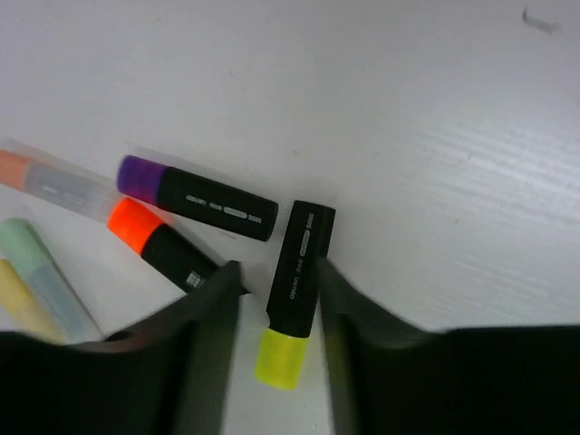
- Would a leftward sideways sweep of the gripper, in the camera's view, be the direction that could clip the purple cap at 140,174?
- yes
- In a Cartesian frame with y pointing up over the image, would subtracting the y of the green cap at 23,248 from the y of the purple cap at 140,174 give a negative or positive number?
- positive
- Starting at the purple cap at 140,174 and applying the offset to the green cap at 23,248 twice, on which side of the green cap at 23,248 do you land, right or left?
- left
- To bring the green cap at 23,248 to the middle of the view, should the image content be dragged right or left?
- right
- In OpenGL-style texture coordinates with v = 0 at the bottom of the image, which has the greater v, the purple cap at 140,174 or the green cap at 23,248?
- the purple cap
